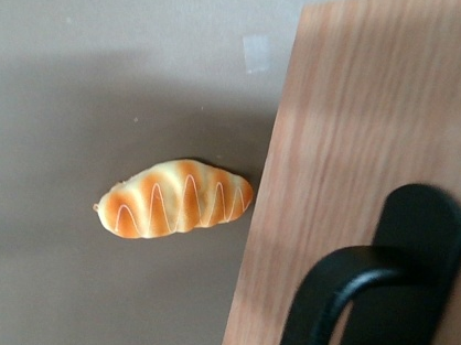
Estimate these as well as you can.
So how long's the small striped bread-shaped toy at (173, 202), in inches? approx. 5 in
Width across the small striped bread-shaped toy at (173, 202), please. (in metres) approx. 0.06 m
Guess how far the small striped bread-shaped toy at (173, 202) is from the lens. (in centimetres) approx. 34 cm
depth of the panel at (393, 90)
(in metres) approx. 0.14 m
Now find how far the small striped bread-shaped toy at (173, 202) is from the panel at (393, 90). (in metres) approx. 0.22 m
